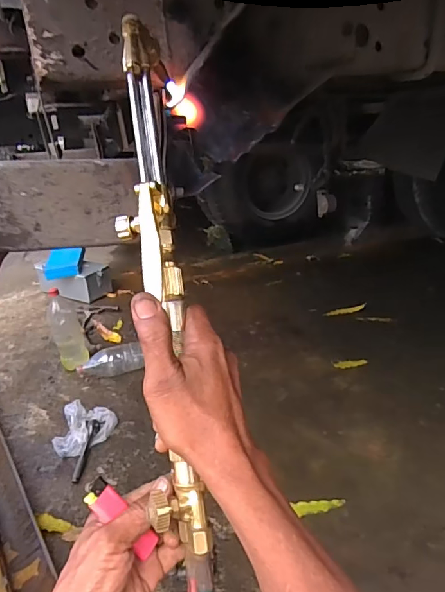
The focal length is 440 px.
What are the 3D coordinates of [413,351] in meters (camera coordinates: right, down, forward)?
(0.672, 0.195, 1.532)

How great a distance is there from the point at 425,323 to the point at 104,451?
49.97 inches

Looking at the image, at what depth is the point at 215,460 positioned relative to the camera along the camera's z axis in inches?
11.81

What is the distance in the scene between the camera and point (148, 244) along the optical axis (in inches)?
13.62

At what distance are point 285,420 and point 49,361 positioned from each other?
34.46 inches

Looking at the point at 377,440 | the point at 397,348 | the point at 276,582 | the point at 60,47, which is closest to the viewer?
the point at 276,582

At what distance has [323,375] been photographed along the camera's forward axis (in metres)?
1.357

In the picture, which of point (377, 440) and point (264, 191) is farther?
point (264, 191)

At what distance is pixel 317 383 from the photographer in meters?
1.324

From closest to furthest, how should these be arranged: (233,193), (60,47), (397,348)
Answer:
(60,47), (397,348), (233,193)

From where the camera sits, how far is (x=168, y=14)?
0.502 meters

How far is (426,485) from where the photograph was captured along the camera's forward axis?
3.138ft

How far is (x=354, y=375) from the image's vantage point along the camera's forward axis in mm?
1351

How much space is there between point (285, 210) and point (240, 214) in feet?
0.856

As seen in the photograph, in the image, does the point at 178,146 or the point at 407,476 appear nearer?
the point at 178,146

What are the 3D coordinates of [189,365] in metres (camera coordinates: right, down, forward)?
(-0.024, 0.052, 0.322)

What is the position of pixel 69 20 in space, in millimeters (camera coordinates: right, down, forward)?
(-165, -298, 471)

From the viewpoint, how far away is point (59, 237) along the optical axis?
505 millimetres

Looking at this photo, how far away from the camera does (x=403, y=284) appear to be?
192.5 cm

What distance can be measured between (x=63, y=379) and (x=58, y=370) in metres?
0.069

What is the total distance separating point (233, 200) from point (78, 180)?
2056 mm

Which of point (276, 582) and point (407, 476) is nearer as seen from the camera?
point (276, 582)

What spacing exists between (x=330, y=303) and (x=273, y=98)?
1.371 meters
